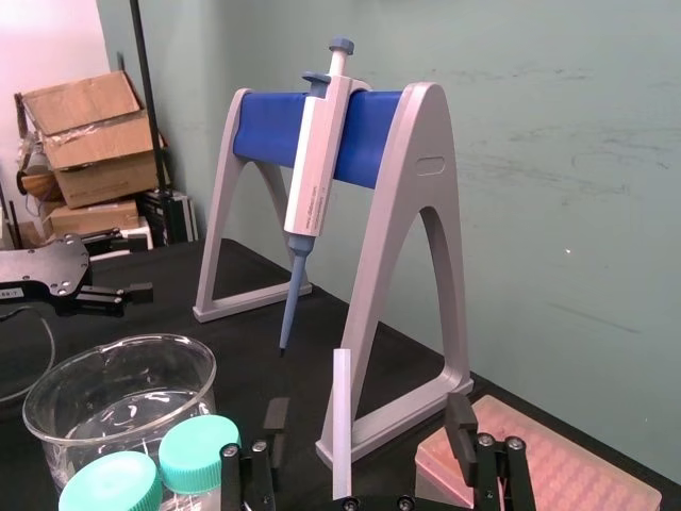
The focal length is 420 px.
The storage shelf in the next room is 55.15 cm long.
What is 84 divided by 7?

12

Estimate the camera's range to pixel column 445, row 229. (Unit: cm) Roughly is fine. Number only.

31

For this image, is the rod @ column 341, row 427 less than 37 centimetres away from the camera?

yes

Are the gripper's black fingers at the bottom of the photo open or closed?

Open

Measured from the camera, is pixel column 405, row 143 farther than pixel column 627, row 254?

no

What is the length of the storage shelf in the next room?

55.15 cm

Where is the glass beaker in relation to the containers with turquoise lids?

The glass beaker is next to the containers with turquoise lids.

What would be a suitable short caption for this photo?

Pipette on a stand at a lab bench

